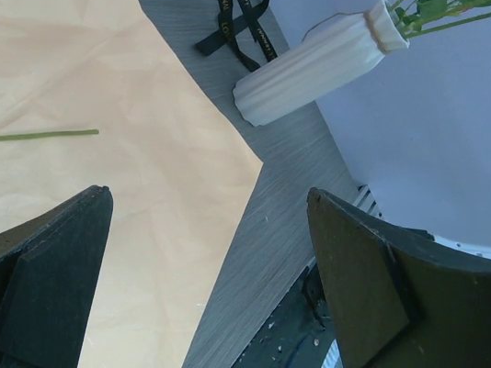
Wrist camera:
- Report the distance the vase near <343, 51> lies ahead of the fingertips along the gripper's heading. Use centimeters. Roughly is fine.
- 30cm.
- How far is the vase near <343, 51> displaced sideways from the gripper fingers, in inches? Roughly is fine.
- 6in to the right.
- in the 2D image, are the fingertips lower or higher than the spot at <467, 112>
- Lower.
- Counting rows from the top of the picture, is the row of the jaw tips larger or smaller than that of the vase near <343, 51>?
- Larger.
